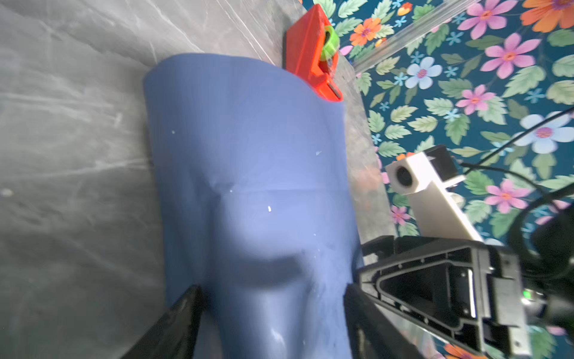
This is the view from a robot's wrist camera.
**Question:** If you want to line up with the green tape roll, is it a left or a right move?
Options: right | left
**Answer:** right

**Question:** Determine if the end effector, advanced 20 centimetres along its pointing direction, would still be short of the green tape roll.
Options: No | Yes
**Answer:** Yes

